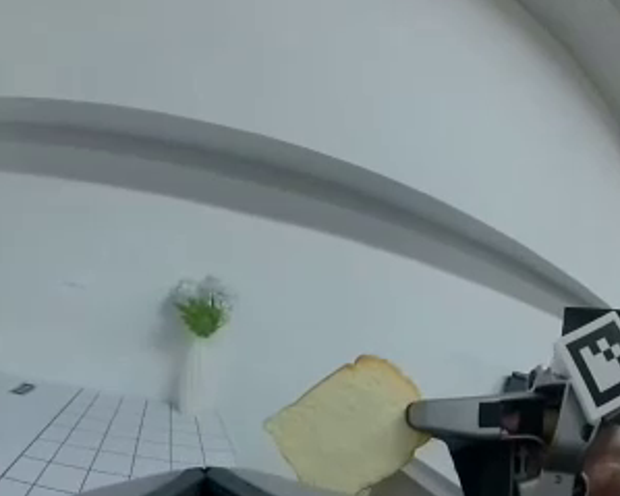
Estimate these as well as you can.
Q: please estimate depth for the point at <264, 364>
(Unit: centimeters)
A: The depth is 86.0 cm.
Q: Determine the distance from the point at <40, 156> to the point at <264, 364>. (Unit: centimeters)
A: Around 89.8 cm, point to point.
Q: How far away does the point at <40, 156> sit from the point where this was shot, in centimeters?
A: 68.0 cm.
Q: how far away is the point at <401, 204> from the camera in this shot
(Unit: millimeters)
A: Estimated at 1114 mm.
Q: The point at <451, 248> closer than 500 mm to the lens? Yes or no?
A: No
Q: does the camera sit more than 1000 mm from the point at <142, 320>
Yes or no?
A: No
